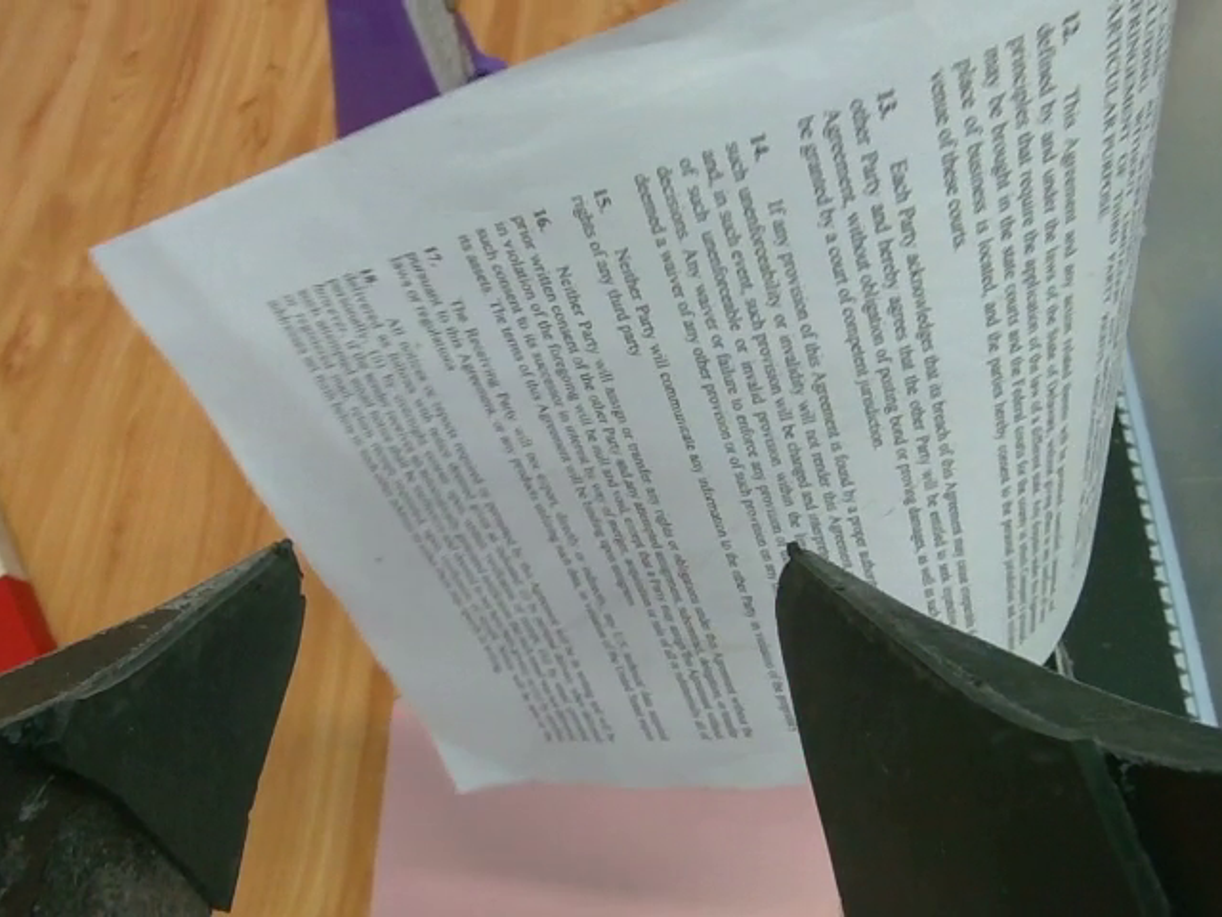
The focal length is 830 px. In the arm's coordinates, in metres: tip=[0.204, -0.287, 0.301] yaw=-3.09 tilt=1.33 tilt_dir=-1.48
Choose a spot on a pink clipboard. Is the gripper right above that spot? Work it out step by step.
Pink clipboard: at (516, 851)
Going straight down, the gripper lands at: (615, 744)
Offset right in the image: about -0.049 m
Offset up in the image: about -0.050 m
Image right, in the arm's axes = (cos(yaw), sin(yaw)) = (cos(-3.09), sin(-3.09)) = (-0.999, -0.052)
Image up, in the arm's axes = (-sin(yaw), cos(yaw)) = (0.052, -0.999)
Move = offset right * image right + offset up * image up = -0.049 * (-0.999, -0.052) + (-0.050) * (0.052, -0.999) = (0.046, 0.052) m
Goal = tip + move = (0.204, -0.287) + (0.046, 0.052) = (0.250, -0.235) m
Distance to move = sqrt(0.046^2 + 0.052^2) = 0.069 m
Lined up (within 0.02 m)? 0.069 >= 0.02, so no
